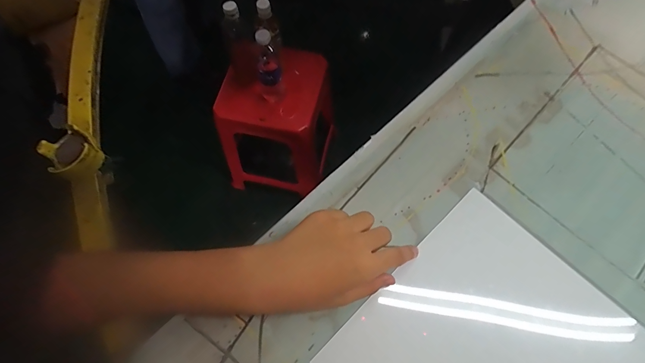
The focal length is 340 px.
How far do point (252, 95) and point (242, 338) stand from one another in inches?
28.42

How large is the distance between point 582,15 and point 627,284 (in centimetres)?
36.1

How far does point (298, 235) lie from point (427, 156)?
19.2cm

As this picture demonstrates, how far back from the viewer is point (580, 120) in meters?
0.41

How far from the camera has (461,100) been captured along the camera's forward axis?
0.42 metres

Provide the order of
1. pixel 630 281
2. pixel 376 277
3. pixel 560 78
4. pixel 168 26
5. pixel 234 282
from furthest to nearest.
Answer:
pixel 168 26
pixel 560 78
pixel 630 281
pixel 376 277
pixel 234 282

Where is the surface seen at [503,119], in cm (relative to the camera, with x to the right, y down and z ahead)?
(22.0, -7.6, 41.2)

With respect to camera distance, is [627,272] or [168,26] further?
[168,26]

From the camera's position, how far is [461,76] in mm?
434

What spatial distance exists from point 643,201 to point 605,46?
21.8 centimetres

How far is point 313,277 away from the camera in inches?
10.96

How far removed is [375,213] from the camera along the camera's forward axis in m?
0.37

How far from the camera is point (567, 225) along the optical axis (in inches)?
14.30

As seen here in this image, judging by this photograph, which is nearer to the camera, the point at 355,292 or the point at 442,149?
the point at 355,292

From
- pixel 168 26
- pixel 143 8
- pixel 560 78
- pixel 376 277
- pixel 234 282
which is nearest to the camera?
pixel 234 282

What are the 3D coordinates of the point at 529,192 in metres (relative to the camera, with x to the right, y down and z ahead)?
(0.230, 0.012, 0.377)

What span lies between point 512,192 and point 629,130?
0.571 feet

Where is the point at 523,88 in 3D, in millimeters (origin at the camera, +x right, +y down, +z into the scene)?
(253, -117, 427)

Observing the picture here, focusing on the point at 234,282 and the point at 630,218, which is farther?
the point at 630,218

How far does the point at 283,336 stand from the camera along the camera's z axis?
31.9 cm

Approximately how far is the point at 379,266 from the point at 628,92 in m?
0.41

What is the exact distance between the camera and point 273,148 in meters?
1.37

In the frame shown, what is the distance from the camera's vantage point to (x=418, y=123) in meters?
0.41
